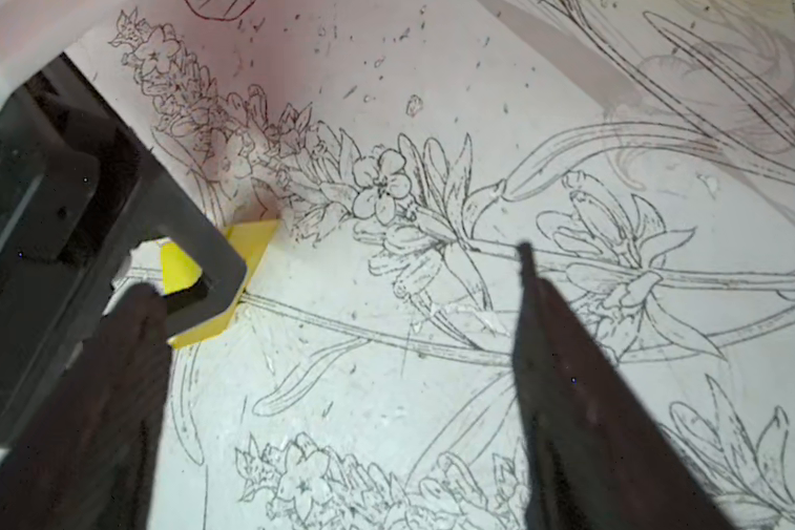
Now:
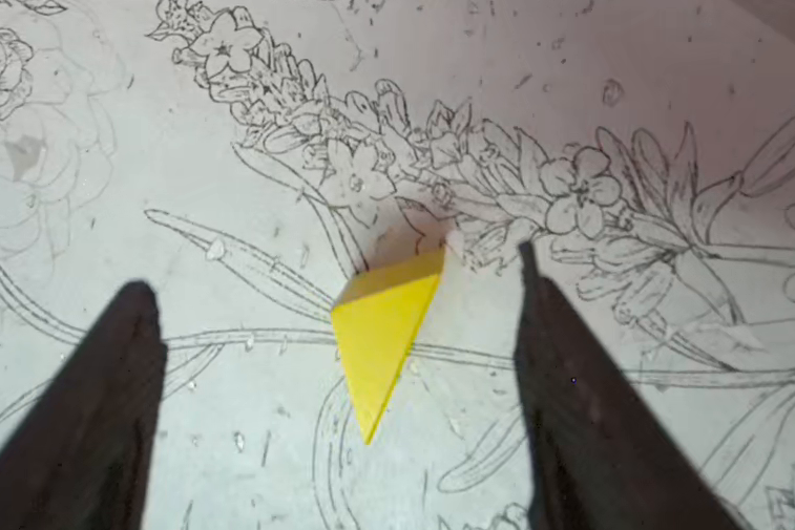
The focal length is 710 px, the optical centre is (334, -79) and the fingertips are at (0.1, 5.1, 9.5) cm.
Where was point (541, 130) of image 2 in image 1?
[358, 132]
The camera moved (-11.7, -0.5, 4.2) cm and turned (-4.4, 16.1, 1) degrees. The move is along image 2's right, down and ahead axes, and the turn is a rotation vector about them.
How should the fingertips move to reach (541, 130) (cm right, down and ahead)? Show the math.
In image 1: (358, 132)
Lens distortion: small
Corrected for the turn = (358, 132) rotated by (4.4, -16.1, -1) degrees = (160, 80)
Parallax in x = 160 - 541 = -381 px
Pixels from centre = 160 - 334 = -174 px
Depth = (focal length · move right - pixels from centre · move ahead) / parallax = (710 · (-11.7) - (-174) · 4.2) / (-381) = (-8307 - (-730.8)) / (-381) = -7576.2 / (-381) = 19.9 cm
Right of the camera ≈ 5.8 cm
Down from the camera ≈ 5.5 cm
Offset = (right, down, depth) - fingertips = (5.8, 5.5, 19.9) - (0.1, 5.1, 9.5) = (5.7, 0.4, 10.4) cm
Is that point where the fingertips would close? no
